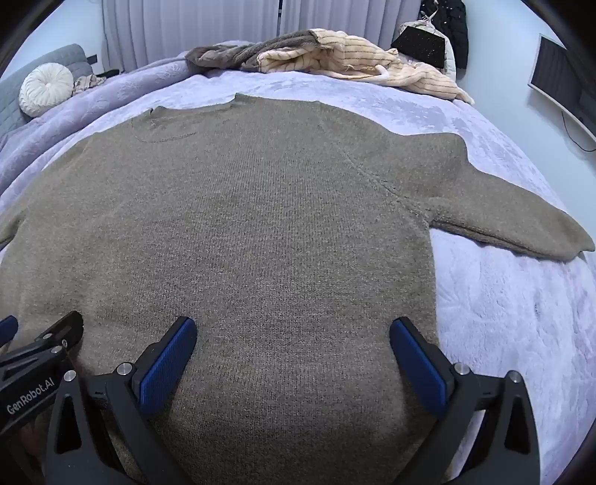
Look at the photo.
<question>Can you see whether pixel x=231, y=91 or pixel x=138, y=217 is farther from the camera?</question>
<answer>Pixel x=231, y=91</answer>
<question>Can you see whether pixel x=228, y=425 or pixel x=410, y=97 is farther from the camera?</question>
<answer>Pixel x=410, y=97</answer>
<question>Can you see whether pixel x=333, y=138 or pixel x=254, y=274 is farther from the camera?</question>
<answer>Pixel x=333, y=138</answer>
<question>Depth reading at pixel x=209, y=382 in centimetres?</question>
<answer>8.1 centimetres</answer>
